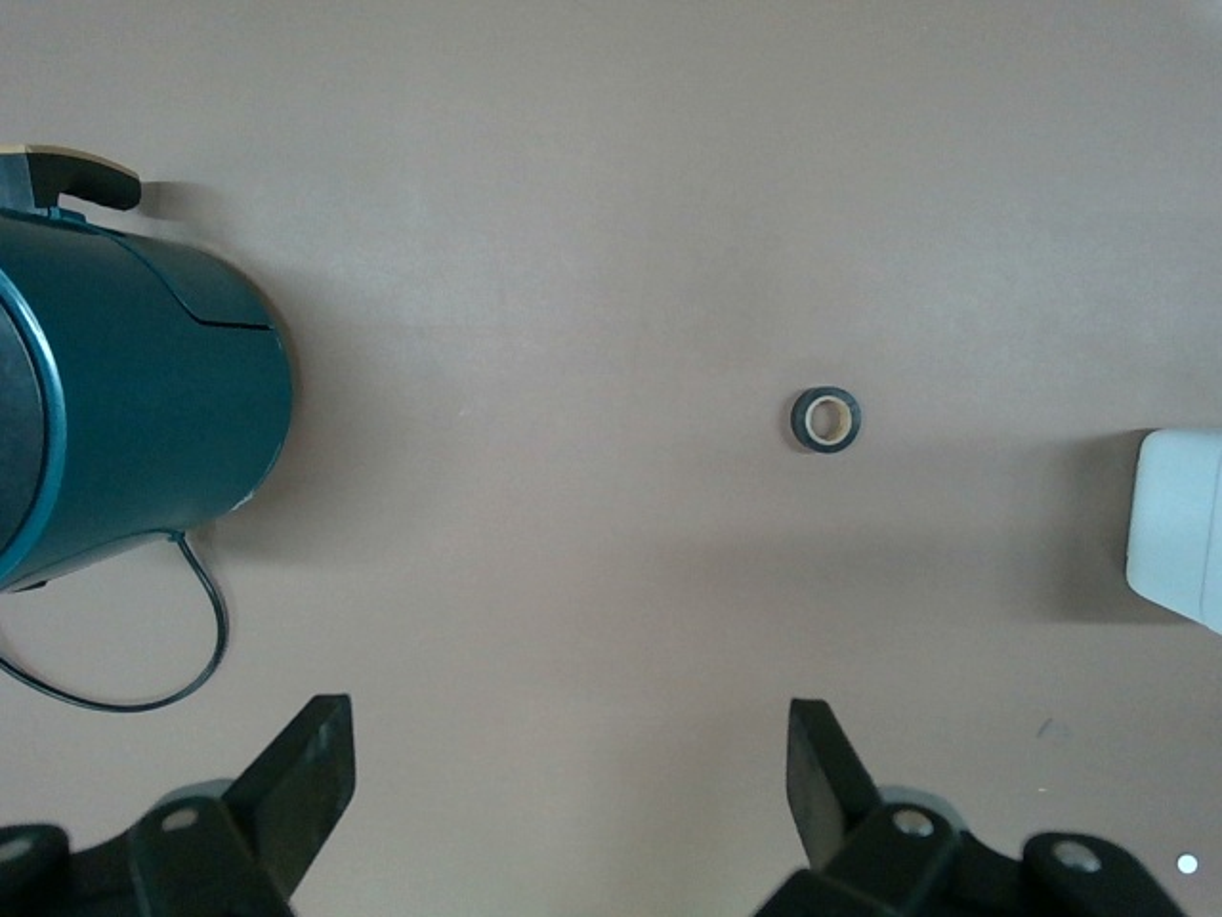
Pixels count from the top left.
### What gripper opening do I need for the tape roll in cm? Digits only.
5.8

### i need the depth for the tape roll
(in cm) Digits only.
59.9

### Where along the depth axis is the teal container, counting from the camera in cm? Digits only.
41.1

